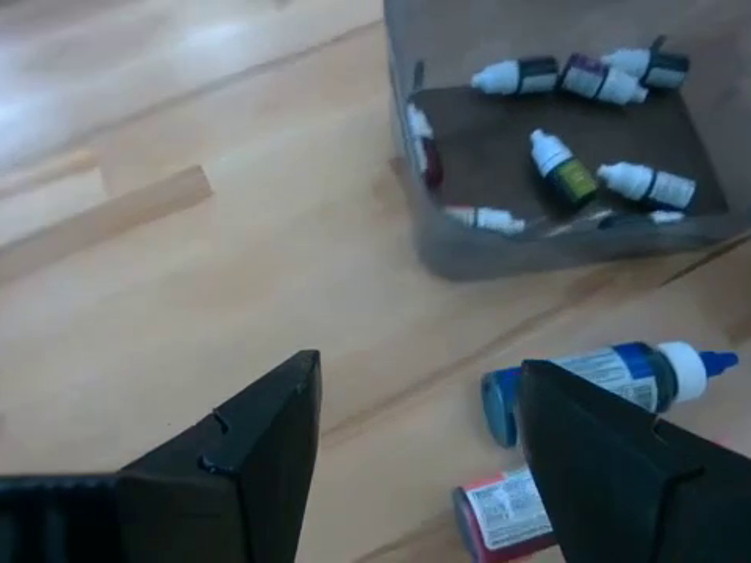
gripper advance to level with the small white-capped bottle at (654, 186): 16 cm
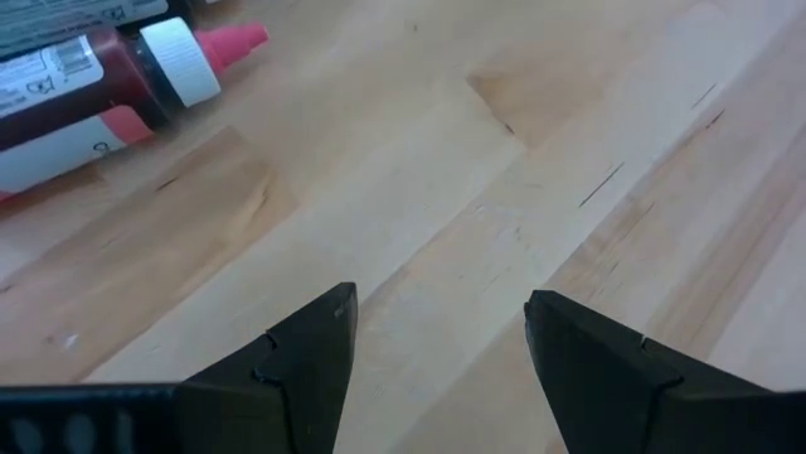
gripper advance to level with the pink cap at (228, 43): 6 cm
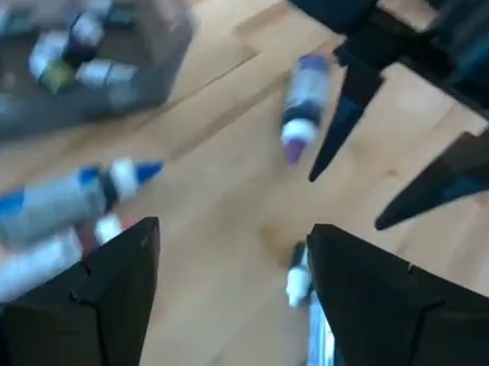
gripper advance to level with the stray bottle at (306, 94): 23 cm
